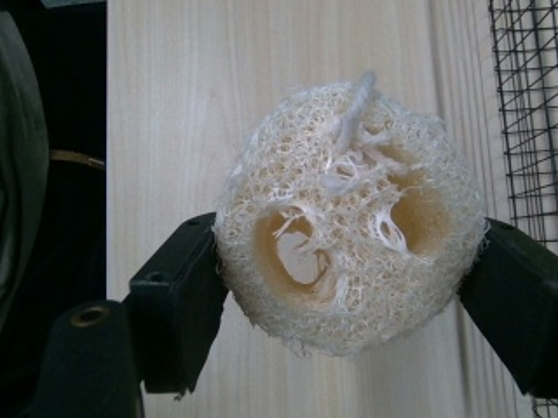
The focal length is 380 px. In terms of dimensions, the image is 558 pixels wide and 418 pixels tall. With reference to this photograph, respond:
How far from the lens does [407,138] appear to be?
0.224ft

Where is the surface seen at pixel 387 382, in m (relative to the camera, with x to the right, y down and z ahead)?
(0.063, 0.100, 0.213)

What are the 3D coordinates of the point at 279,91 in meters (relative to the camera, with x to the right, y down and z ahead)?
(0.001, -0.075, 0.240)

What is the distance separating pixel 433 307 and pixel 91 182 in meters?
0.35

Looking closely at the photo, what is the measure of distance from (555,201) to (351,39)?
0.16m

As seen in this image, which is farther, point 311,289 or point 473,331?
point 473,331

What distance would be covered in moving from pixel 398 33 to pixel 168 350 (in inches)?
9.29

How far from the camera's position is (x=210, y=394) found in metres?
0.23

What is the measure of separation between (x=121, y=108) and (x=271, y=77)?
9.9 cm

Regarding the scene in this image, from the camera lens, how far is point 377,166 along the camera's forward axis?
69mm

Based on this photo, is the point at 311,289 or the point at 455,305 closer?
the point at 311,289

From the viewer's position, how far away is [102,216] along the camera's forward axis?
0.35m

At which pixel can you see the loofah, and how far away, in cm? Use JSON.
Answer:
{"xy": [347, 235], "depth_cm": 7.0}

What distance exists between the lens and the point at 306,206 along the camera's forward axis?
0.229ft

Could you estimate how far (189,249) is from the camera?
7.6cm

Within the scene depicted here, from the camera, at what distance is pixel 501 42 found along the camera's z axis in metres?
0.23

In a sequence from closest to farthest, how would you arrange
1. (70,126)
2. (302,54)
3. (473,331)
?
(473,331) → (302,54) → (70,126)

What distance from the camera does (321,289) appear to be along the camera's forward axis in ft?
0.24
